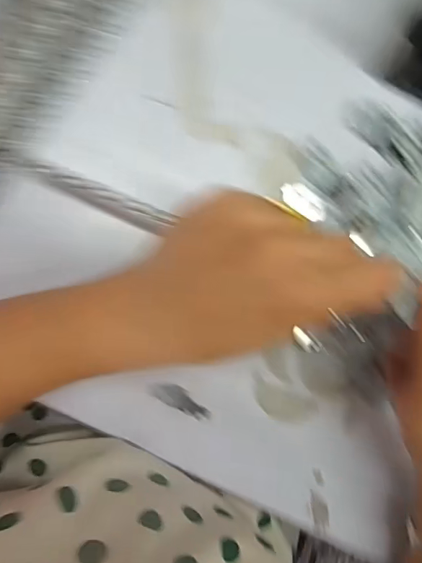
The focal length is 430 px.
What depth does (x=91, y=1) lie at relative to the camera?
296mm

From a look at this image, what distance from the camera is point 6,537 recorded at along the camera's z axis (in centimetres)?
18.8

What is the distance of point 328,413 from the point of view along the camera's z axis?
325 millimetres

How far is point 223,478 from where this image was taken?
1.041 feet

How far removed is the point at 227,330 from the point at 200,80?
19.4 cm

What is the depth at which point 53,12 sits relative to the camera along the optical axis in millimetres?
292

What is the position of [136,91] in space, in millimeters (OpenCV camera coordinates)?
(-52, -130, 310)

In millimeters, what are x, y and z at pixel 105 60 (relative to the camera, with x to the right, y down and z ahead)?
(-72, -147, 304)

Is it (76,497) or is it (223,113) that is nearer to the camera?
(76,497)

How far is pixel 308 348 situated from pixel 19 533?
21.7cm

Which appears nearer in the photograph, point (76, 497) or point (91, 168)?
point (76, 497)

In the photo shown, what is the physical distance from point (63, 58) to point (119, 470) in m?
0.276

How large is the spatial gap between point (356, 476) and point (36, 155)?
329mm

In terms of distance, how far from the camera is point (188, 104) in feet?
1.037

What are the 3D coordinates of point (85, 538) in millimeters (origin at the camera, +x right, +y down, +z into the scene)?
(-66, 135, 212)

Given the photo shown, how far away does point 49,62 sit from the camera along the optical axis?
0.294 metres

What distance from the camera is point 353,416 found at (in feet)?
1.066

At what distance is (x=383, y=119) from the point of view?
12.47 inches

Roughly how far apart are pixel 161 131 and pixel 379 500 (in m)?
0.317

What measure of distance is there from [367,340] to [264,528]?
0.174 m

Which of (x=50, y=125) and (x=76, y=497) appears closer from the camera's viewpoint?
(x=76, y=497)
